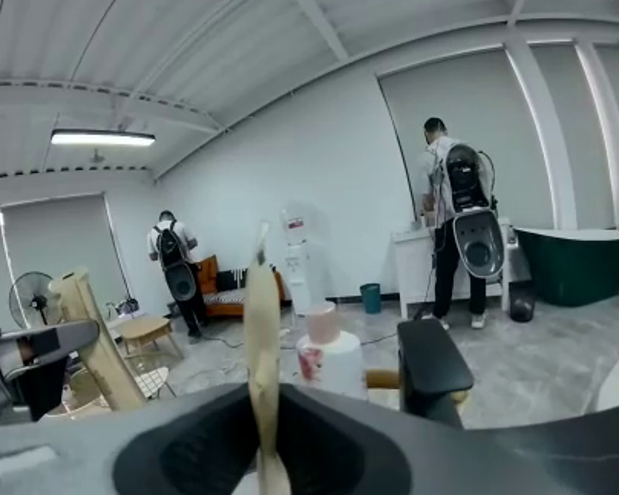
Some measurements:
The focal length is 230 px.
How far is point (345,111) to point (192,158) in cm?
Answer:
About 260 cm apart.
Along the viewing direction, how far away is point (219,213) in cm?
Answer:
The depth is 349 cm.
Quick one: depth of point (299,245) in cm?
Answer:
Depth: 263 cm.
How far from the camera would you say point (235,316) is in cm?
Answer:
Depth: 317 cm.
